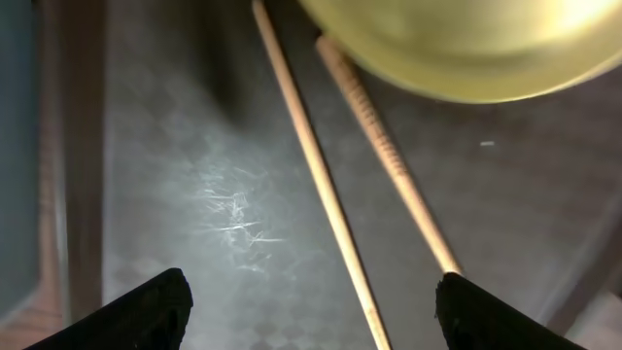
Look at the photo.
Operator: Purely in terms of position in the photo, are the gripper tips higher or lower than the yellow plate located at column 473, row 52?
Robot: Lower.
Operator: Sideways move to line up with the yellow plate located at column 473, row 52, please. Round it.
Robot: 0.07m right.
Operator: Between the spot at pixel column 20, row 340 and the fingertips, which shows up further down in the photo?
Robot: The spot at pixel column 20, row 340.
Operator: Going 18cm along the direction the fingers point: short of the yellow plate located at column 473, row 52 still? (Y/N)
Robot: N
